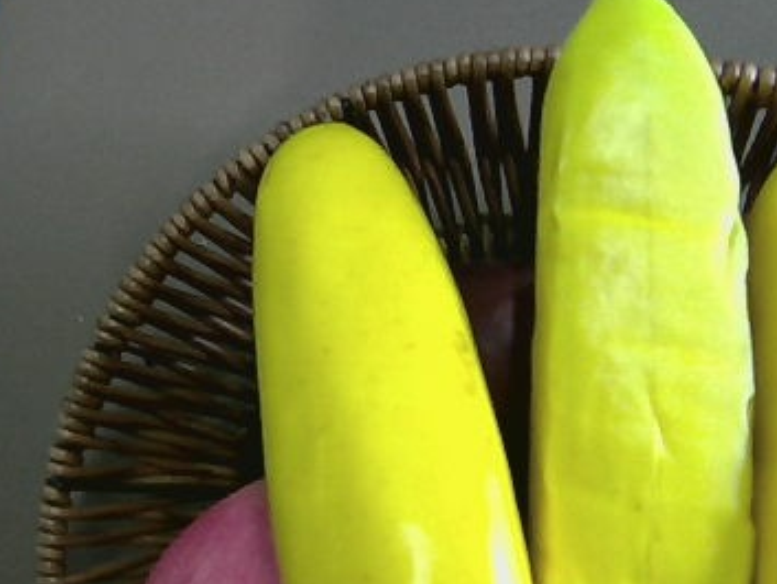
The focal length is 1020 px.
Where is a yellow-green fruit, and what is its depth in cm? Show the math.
Position in the image: (401, 549)
Edges: (266, 479), (499, 441)
Span in pixels = sqrt((499 - 266)^2 + (479 - 441)^2) = 236 px
Actual span ≈ 4.0 cm
Distance from the camera = focal length * actual span / span in pixels = 1020 * 4.0 / 236 = 17.3 cm
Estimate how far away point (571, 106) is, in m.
0.188
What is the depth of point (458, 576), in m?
0.159
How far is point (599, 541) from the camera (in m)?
0.162
